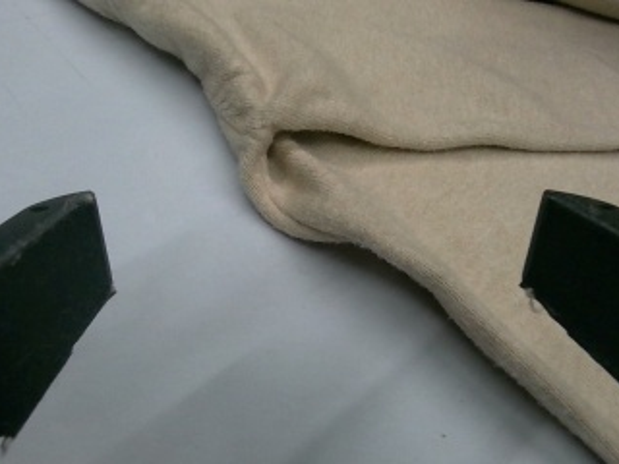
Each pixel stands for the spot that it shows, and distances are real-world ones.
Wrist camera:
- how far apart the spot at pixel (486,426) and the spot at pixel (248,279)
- approximately 89 mm
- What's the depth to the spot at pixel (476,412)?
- approximately 132 mm
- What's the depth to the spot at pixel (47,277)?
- approximately 65 mm
